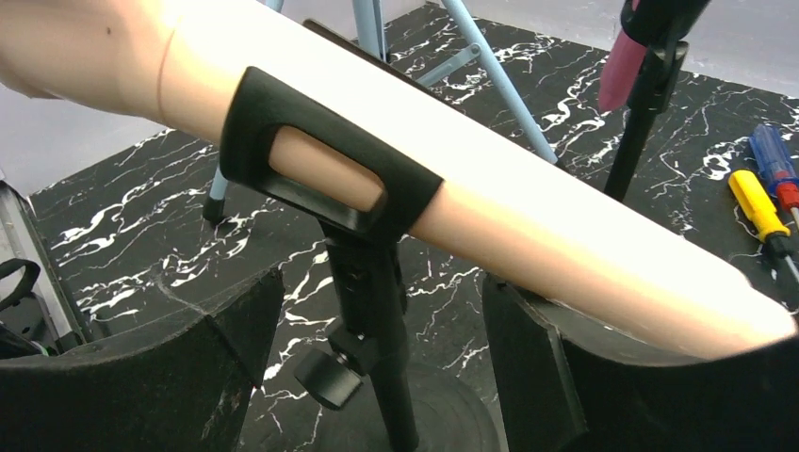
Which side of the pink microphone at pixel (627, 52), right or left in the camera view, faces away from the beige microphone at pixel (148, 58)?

right

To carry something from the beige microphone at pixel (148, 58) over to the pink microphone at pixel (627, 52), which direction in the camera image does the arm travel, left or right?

right

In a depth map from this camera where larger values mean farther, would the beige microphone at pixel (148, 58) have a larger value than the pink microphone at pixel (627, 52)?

no

